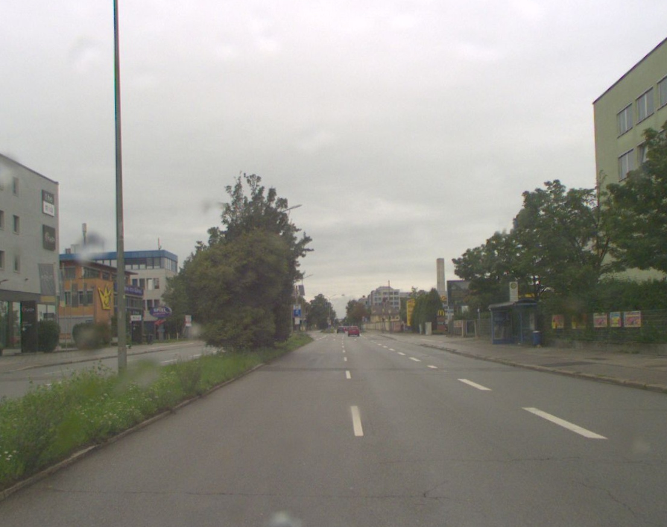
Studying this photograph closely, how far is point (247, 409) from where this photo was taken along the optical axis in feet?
34.8

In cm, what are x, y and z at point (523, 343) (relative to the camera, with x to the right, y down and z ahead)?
(1072, 459, 3407)

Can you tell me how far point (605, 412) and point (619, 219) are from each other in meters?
21.4

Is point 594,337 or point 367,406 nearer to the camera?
point 367,406

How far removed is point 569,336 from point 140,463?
95.0ft

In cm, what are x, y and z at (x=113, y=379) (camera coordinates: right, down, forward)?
(-381, 198, 966)

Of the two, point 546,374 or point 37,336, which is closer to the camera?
point 546,374

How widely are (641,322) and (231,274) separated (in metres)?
16.6

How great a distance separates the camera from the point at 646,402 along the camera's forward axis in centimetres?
1207

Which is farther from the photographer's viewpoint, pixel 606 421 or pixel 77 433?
pixel 606 421

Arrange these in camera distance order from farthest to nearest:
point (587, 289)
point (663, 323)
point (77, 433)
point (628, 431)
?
point (587, 289), point (663, 323), point (628, 431), point (77, 433)

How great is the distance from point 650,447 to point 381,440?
3366 millimetres

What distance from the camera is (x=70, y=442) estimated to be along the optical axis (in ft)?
20.7

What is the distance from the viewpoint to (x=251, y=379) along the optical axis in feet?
55.8

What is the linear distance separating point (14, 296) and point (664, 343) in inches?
1751

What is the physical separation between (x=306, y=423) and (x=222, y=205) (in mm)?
19987

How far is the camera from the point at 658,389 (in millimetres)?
14118

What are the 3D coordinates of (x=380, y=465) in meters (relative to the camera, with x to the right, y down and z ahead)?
(0.49, 2.18, 6.25)

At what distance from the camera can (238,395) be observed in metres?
12.8

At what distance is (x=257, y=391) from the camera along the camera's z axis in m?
13.8

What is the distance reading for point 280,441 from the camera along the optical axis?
304 inches

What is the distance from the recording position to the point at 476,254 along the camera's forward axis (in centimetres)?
4628

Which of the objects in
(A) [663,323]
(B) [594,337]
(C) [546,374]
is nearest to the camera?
(C) [546,374]
